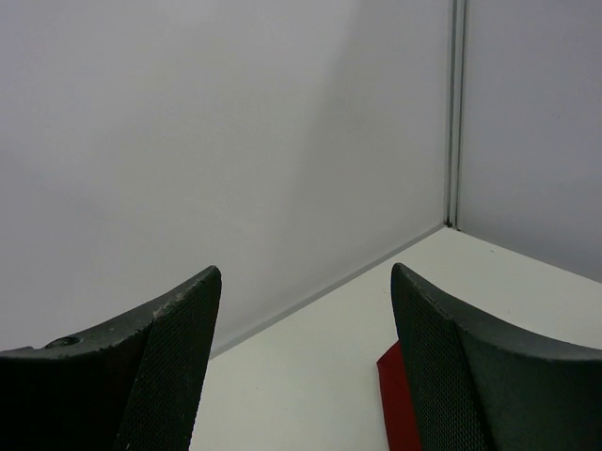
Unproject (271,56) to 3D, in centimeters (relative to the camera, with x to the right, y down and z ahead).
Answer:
(-5.4, -26.3, 56.5)

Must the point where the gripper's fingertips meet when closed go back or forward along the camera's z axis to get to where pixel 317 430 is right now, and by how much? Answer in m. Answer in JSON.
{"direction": "forward", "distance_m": 0.348}

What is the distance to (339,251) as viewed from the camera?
78.0cm

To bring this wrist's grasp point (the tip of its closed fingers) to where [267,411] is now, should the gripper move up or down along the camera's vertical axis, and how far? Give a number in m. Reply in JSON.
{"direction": "down", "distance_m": 0.251}

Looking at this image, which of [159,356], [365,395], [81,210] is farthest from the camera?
[365,395]

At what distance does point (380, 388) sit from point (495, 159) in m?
0.570

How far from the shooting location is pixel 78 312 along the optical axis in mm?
515

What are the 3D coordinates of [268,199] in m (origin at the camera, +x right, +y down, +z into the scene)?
(-0.065, -0.048, 0.641)

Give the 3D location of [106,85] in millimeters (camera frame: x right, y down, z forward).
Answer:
(-249, -177, 455)

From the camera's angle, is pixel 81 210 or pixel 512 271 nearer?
pixel 81 210

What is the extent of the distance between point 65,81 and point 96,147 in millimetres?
82

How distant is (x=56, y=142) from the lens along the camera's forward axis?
44.3cm

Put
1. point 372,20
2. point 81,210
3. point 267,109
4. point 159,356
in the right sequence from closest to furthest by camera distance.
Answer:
1. point 159,356
2. point 81,210
3. point 267,109
4. point 372,20

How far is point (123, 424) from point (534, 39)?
84.1 cm

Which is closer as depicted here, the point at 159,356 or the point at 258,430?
the point at 159,356

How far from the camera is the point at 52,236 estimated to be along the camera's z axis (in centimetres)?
47.0

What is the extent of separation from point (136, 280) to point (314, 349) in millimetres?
308

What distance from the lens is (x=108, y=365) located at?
67mm

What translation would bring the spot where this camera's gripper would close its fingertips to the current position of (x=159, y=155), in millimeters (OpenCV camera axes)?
(-204, -120, 366)

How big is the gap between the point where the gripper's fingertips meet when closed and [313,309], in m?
0.588

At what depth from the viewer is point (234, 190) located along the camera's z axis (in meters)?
0.599

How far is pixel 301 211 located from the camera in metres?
0.690

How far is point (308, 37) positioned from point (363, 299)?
0.481 meters

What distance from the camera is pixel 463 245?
838mm

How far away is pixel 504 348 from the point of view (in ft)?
0.223

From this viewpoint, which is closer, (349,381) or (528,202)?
(349,381)

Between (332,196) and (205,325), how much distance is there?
0.609 m
